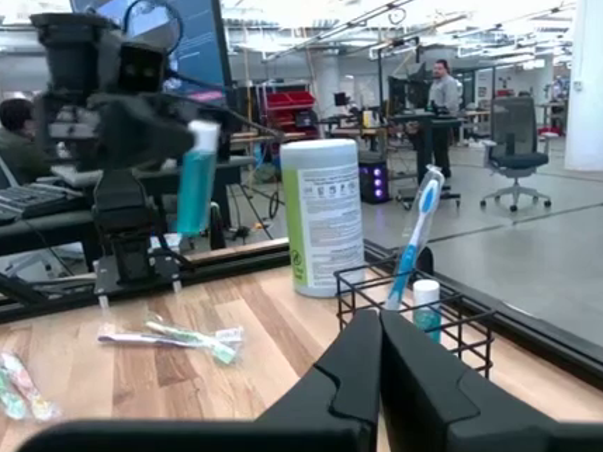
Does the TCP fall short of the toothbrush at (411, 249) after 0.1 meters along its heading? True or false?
true
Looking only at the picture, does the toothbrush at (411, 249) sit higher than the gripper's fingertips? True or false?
True.
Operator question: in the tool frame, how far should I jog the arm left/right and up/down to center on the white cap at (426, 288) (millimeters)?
Aligning the claw with the white cap at (426, 288) in gripper coordinates takes 69 millimeters to the right and 119 millimeters down.
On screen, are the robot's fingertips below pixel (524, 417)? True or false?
False.
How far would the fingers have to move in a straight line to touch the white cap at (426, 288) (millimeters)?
It's 301 millimeters.
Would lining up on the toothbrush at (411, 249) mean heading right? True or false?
true
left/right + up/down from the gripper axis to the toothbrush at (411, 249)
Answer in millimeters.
Move the gripper 62 millimeters to the right and 99 millimeters down.
